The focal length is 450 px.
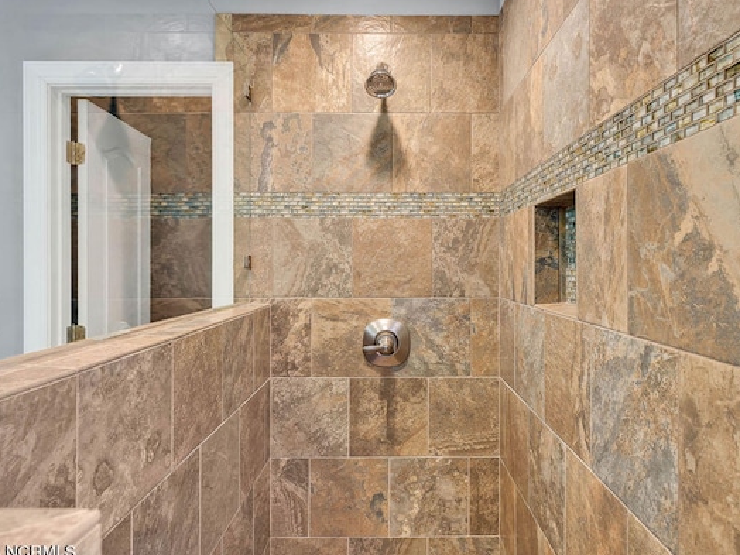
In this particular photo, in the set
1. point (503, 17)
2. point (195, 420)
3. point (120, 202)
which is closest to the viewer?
point (195, 420)

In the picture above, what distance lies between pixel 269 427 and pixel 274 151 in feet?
3.72

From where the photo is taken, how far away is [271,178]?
6.23ft

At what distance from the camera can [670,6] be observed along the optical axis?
26.5 inches

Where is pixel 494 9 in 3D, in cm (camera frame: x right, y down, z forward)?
(52, -111, 183)

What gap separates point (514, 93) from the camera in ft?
5.19

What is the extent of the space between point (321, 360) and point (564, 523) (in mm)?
1076

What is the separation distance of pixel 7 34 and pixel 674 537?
1.35 m

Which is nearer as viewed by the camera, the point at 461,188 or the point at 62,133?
the point at 62,133

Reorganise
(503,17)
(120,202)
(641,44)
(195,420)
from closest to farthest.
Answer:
(641,44)
(195,420)
(120,202)
(503,17)

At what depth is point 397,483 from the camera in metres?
1.85

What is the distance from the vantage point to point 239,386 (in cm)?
144

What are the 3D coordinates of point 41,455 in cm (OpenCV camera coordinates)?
(-40, 22, 57)

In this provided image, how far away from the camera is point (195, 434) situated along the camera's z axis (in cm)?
107

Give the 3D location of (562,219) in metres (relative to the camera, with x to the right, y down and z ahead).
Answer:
(0.62, -0.19, 1.40)

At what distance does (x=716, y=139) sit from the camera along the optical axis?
0.57 metres

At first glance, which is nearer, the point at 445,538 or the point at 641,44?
the point at 641,44

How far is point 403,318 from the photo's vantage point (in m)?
1.86

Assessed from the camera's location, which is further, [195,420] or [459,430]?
[459,430]

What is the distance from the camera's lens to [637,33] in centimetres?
77

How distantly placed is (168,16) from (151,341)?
1096 millimetres

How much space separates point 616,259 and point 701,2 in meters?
0.43

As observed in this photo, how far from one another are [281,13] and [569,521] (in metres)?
2.05
